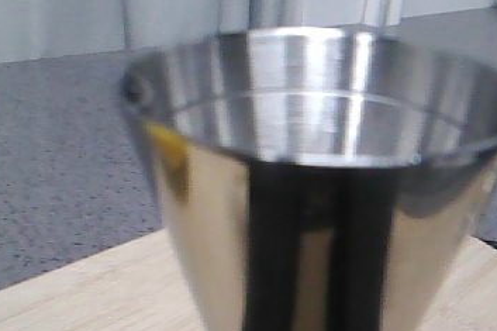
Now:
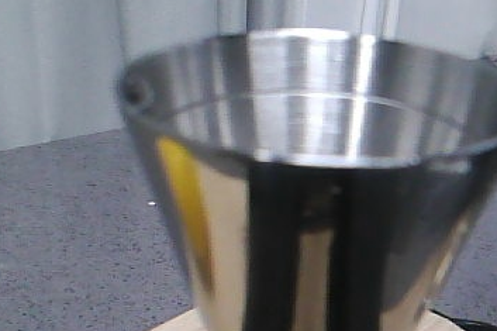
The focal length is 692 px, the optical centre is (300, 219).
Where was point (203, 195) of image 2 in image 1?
moved
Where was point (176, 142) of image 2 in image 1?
moved
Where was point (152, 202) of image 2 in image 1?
hidden
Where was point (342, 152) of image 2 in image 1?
moved
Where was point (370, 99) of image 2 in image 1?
moved
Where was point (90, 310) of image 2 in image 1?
[79, 218]
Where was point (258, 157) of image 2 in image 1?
moved
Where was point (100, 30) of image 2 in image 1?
out of view
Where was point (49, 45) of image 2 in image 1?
out of view
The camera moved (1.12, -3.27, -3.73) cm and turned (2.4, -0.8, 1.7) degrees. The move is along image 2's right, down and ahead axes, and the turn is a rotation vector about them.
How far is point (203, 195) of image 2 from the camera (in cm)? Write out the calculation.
Match in image 1: it moved, so can't triangulate
Depth ≈ 7.0 cm
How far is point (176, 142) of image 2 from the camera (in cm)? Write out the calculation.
Match in image 1: it moved, so can't triangulate
Depth ≈ 6.7 cm
